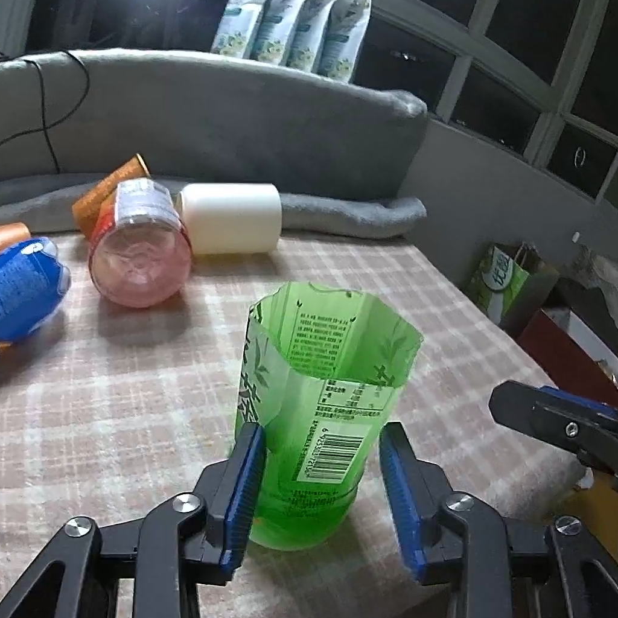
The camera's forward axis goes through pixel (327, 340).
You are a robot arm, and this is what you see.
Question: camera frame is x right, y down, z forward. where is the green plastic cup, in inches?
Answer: 0.1, 0.4, 6.2

